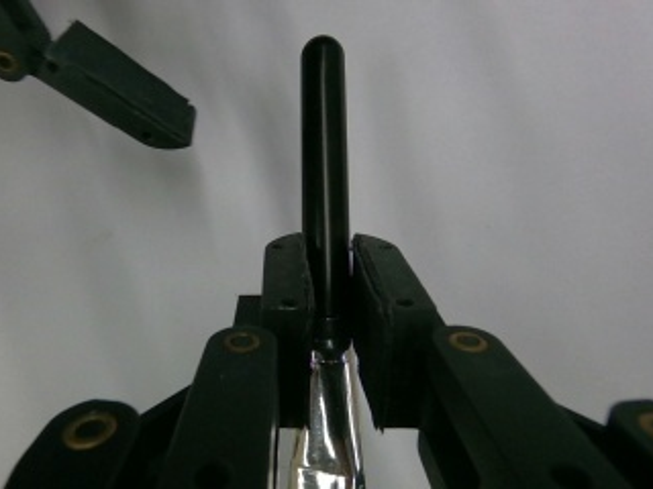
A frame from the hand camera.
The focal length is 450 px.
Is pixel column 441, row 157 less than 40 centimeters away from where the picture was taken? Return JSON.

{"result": true}

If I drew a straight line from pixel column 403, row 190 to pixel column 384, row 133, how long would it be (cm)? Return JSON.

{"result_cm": 2.3}

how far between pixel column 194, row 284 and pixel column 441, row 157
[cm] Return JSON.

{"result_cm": 10.2}

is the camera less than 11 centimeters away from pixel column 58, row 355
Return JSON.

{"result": false}

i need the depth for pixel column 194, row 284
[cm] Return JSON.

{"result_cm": 15.8}

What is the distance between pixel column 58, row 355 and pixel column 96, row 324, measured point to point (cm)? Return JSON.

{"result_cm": 1.8}

